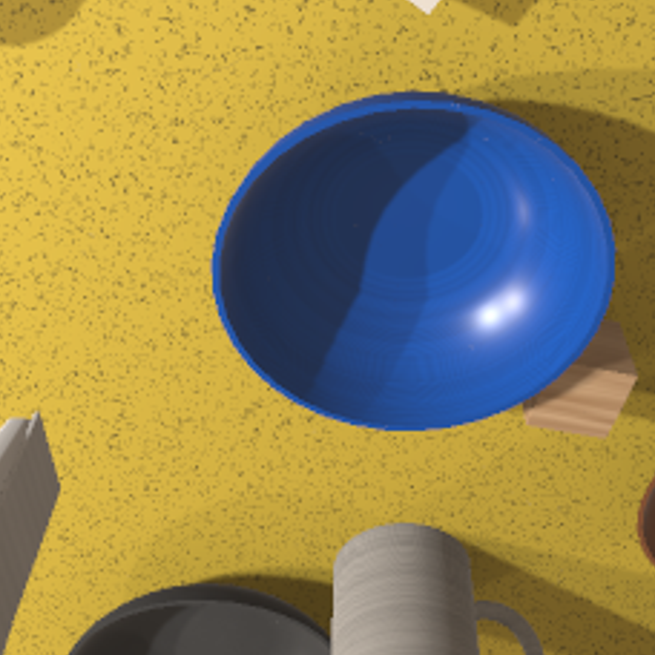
> How far does the camera sit from the cube at column 587, row 389, in metres? A rough figure will do. Digits only.
0.44
> Compute the depth of the spot at pixel column 334, row 280 in camera coordinates. (Unit: metres) A rough figure will do. Digits only.
0.45
> Please tell me the depth of the spot at pixel column 188, row 524 as seen from the camera. (Unit: metres) A rough figure will do. Digits only.
0.56
> Estimate the camera's range to the bowl at column 412, row 262. (Unit: metres) A rough figure will do. Digits only.
0.45
